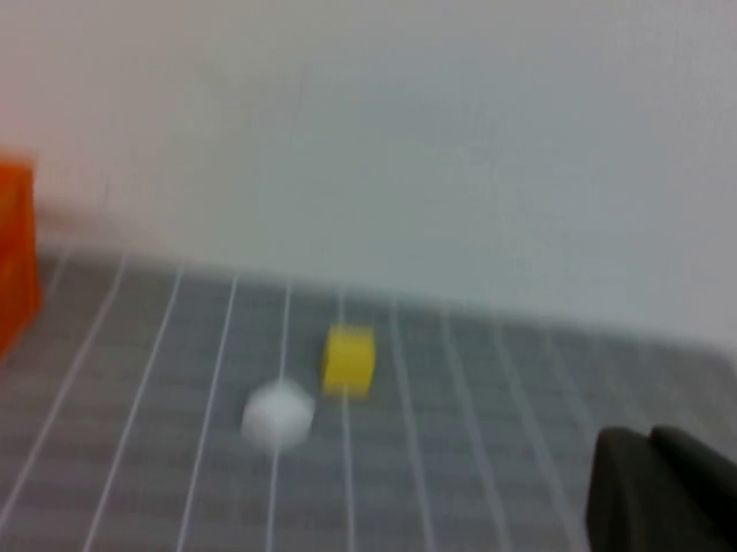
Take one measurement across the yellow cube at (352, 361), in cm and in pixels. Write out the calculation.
Real span ≈ 3.8 cm
Edges: (323, 359), (374, 363)
Span in pixels = √((374 − 323)² + (363 − 359)²) = 51 px
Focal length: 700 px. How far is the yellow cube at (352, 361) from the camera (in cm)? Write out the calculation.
Depth = focal length × real span / span in pixels = 700 × 3.8 / 51 = 52.2 cm
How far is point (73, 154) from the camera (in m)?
0.59
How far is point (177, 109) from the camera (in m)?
0.57
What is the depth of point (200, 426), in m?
0.48
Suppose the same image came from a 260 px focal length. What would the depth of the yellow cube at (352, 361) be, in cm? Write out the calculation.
Depth = focal length × real span / span in pixels = 260 × 3.8 / 51 = 19.4 cm
